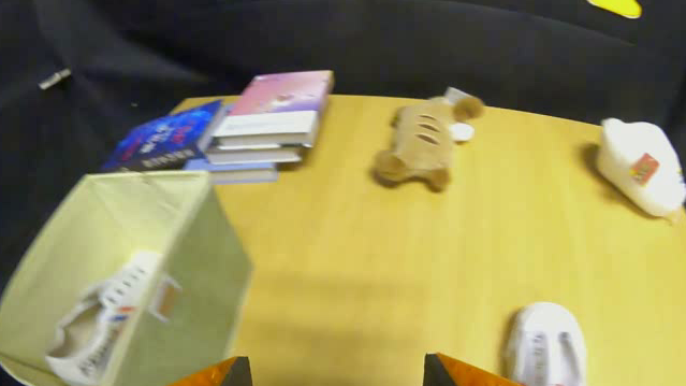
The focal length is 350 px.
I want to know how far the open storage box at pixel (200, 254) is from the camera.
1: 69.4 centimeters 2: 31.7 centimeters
2
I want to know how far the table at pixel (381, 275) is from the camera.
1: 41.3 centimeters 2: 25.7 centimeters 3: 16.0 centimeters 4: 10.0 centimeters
1
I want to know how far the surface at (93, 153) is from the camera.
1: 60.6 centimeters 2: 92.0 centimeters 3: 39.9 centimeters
2
